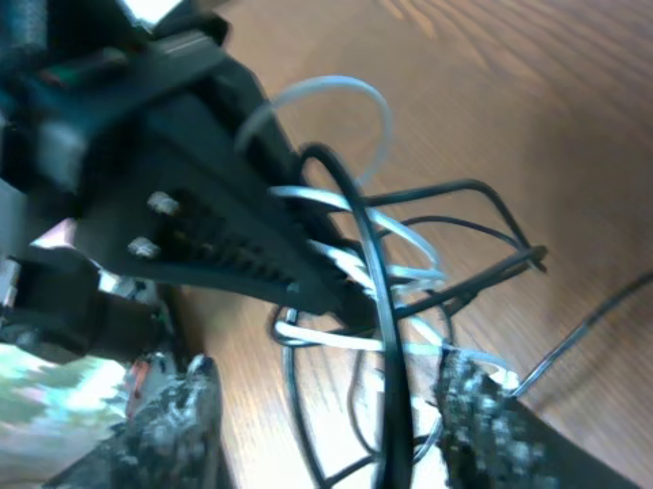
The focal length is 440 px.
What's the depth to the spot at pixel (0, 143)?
9.1 centimeters
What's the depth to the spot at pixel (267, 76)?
56.1 centimeters
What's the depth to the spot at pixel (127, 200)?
12.0 centimeters
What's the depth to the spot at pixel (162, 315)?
45.5 centimeters
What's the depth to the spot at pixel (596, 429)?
24.0 centimeters
